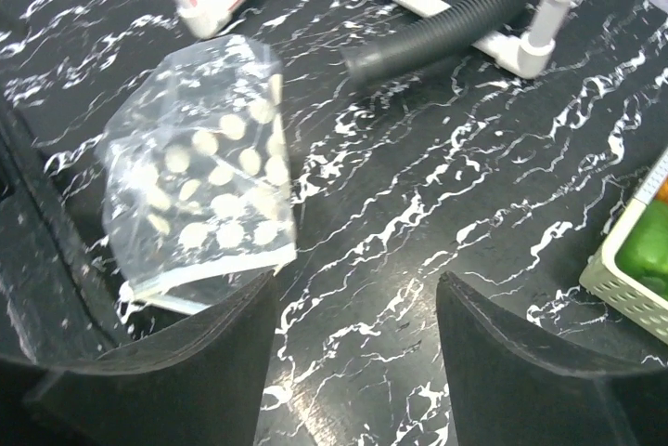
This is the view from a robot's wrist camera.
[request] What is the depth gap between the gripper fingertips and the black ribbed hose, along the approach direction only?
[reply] approx. 33.7 centimeters
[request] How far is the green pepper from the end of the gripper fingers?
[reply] approx. 29.2 centimeters
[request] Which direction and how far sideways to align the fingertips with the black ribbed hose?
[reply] right 9.1 centimeters
